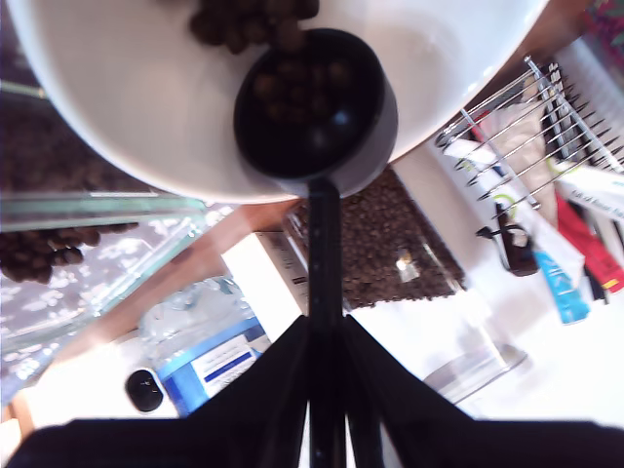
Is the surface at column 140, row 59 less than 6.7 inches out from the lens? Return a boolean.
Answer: true
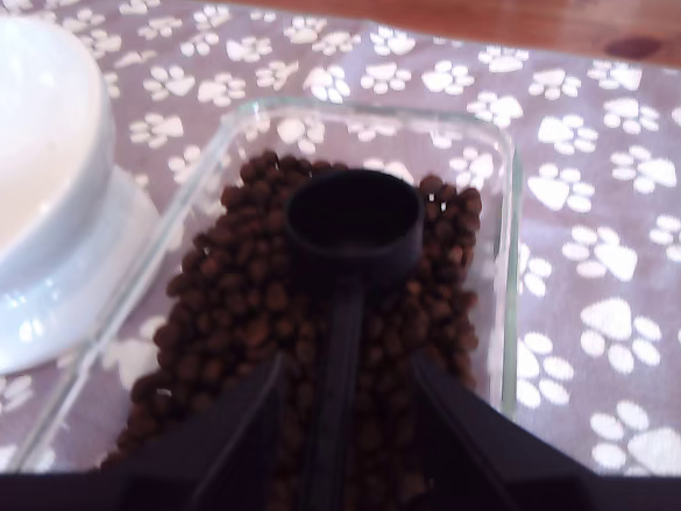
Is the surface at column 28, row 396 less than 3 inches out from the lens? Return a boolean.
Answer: false
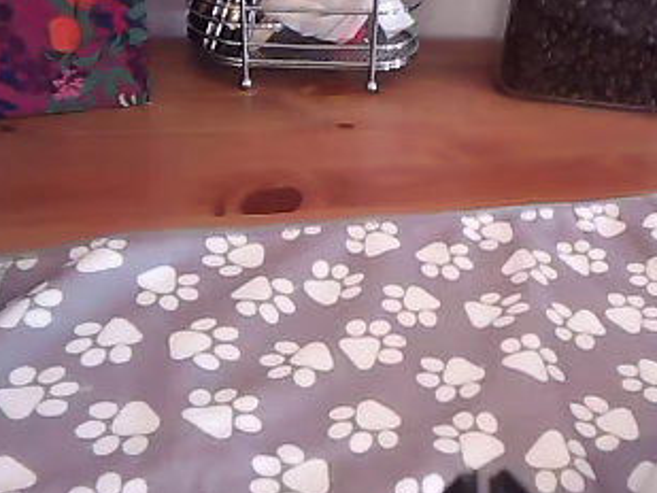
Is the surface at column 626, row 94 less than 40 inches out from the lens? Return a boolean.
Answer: true
